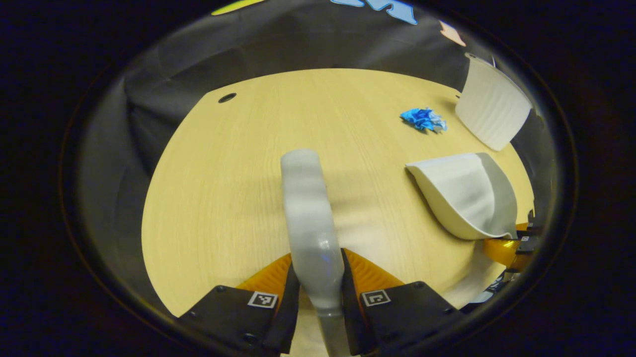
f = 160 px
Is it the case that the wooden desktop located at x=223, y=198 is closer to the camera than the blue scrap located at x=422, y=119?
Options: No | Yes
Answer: Yes
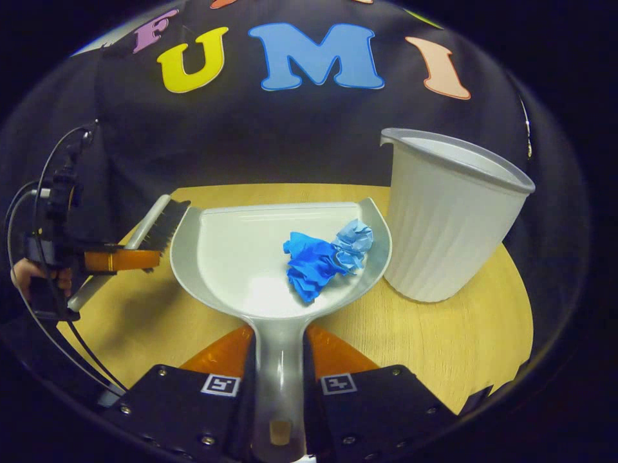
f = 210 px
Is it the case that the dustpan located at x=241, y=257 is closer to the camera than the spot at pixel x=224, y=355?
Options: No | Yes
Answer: No
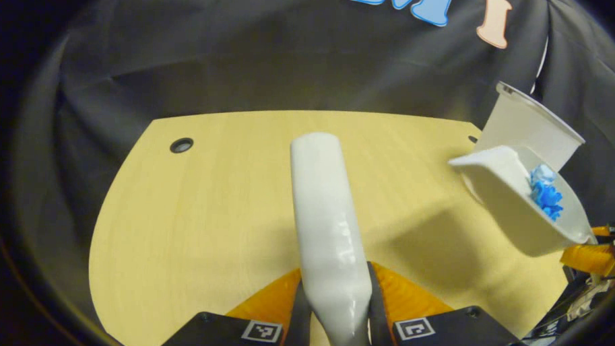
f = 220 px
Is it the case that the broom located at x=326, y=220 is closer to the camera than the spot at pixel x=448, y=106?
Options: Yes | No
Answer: Yes
